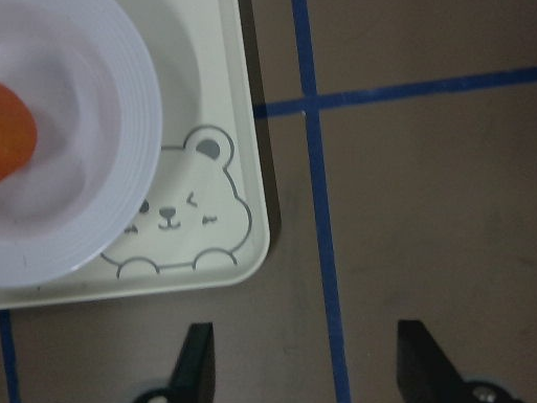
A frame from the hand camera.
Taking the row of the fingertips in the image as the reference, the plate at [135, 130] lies above it.
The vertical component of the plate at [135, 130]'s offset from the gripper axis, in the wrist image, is 6.6 centimeters up.
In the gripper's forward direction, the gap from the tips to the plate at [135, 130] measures 18.6 centimeters.
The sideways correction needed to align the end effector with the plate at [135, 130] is 10.4 centimeters left.
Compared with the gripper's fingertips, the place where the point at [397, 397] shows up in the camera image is lower.
